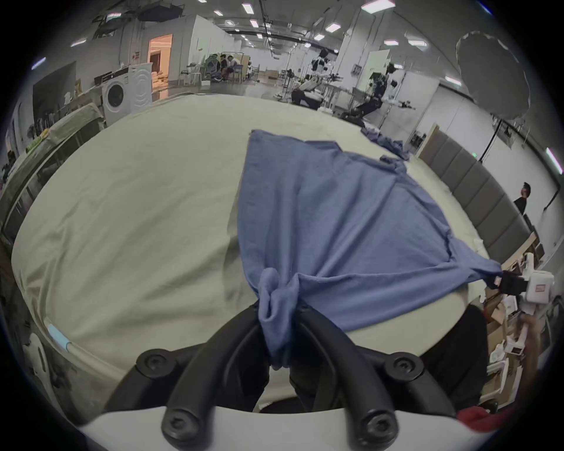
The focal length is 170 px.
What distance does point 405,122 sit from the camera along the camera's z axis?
81.06 inches

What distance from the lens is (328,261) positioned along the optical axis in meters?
0.173

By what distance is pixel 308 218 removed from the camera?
21.0cm

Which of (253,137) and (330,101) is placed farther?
(330,101)

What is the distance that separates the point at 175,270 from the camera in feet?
0.439

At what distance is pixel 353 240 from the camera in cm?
19.4

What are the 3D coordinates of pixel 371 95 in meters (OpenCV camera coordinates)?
(1.417, -2.086, 1.859)

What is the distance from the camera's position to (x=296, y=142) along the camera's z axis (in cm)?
36.3

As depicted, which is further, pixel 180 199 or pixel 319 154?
pixel 319 154

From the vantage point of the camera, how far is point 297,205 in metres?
0.218

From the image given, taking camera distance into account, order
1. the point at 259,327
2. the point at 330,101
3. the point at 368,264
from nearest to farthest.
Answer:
1. the point at 259,327
2. the point at 368,264
3. the point at 330,101

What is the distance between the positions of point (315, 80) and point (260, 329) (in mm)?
4343

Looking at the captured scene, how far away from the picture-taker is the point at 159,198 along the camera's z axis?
0.596ft

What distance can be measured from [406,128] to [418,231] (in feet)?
10.412

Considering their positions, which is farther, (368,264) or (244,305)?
(368,264)

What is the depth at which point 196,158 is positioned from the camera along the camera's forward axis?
255mm

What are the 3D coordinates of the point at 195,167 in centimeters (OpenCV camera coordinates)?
(-14.1, -9.5, 23.8)

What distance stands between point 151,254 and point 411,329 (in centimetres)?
32.6

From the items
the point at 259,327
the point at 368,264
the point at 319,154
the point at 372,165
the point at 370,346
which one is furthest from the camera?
the point at 372,165

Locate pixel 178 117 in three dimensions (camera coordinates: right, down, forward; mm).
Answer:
(-328, -346, 390)

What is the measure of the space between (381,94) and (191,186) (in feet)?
9.764

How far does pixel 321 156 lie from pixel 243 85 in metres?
6.131

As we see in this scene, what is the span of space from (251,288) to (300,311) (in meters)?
0.072
